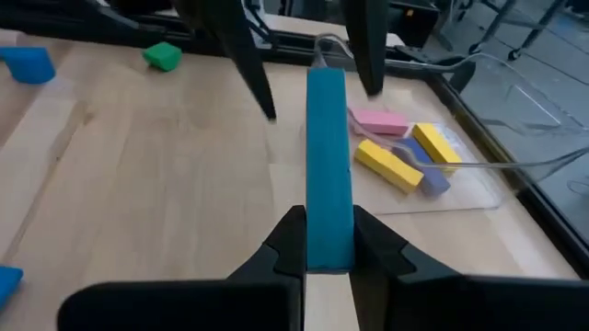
Q: Wider than 0.03m? I mean the teal bar at column 329, row 211. True or false?
A: false
Q: Depth reading at the teal bar at column 329, row 211 in metres?
A: 0.09m
